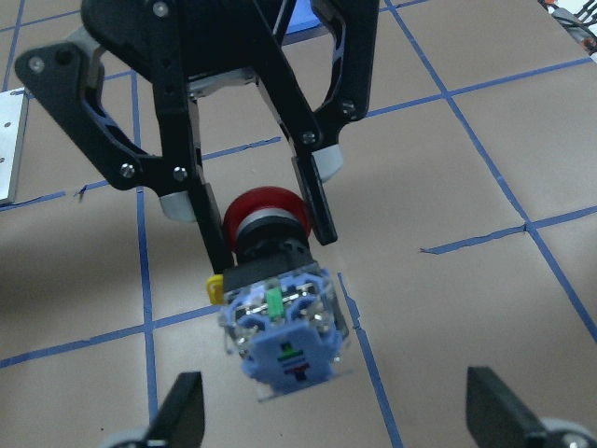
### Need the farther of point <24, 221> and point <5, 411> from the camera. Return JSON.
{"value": "point <24, 221>"}

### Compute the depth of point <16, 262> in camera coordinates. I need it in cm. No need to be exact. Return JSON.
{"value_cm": 58}

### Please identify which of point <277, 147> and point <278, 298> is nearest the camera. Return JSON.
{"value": "point <278, 298>"}

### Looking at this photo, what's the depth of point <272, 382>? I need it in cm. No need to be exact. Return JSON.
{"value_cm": 14}

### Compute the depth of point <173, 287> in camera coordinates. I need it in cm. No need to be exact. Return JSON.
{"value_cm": 54}

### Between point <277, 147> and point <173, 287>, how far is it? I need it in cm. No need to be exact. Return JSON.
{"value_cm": 25}

